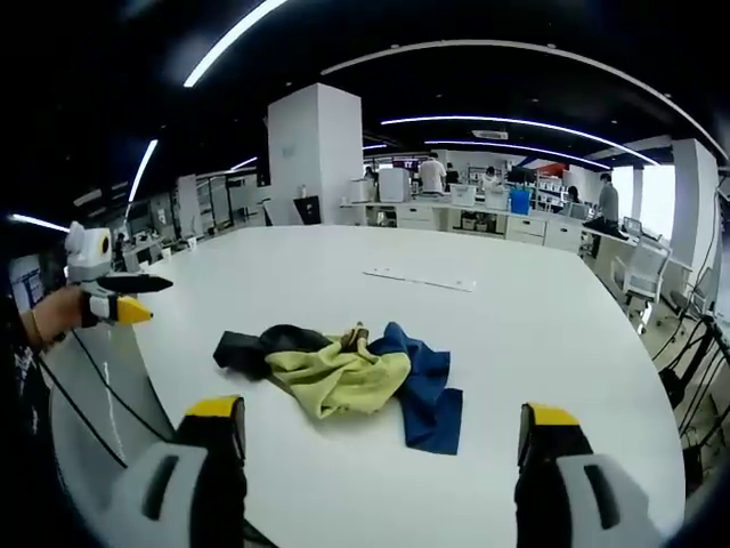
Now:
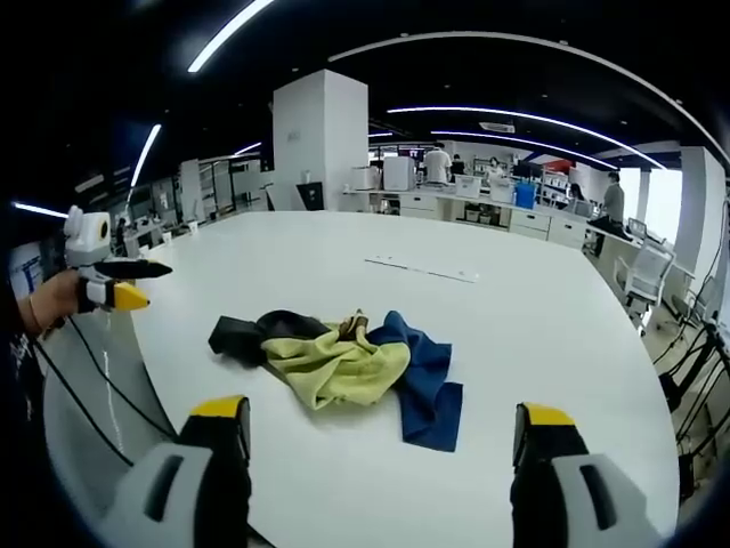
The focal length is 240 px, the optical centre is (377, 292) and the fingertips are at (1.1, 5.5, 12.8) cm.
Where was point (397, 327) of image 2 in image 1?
[396, 338]
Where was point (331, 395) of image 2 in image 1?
[335, 404]
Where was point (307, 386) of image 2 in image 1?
[311, 396]
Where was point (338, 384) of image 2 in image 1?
[341, 393]
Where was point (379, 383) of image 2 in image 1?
[381, 391]
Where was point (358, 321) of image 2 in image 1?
[359, 333]
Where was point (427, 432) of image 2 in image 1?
[429, 436]
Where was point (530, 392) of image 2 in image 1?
[532, 393]
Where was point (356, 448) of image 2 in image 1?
[359, 454]
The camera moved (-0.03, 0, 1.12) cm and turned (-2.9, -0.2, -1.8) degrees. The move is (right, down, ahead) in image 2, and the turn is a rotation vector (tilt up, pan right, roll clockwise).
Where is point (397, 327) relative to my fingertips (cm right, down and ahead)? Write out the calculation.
Match in image 1: (396, 338)
Lens distortion: small
With the camera's turn undone = (396, 338) rotated by (2.9, 0.2, 1.8) degrees = (395, 326)
Shift in x = 395 - 397 = -2 px, too small to triangulate
Depth by eye: about 29.8 cm
Right of the camera: about 2.5 cm
Down from the camera: about 4.5 cm
From the fingertips = (right, down, depth) - fingertips = (2.5, 4.5, 29.8) - (1.1, 5.5, 12.8) = (1.4, -1.0, 17.0) cm
Between the fingers? no
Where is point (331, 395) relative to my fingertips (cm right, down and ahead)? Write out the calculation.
Match in image 1: (335, 404)
Lens distortion: small
With the camera's turn undone = (335, 404) rotated by (2.9, 0.2, 1.8) degrees = (334, 388)
Shift in y = 388 - 395 = -7 px, too small to triangulate
Depth by eye: about 23.2 cm
Right of the camera: about -4.8 cm
Down from the camera: about 10.8 cm
From the fingertips = (right, down, depth) - fingertips = (-4.8, 10.8, 23.2) - (1.1, 5.5, 12.8) = (-5.9, 5.3, 10.4) cm
Between the fingers? no
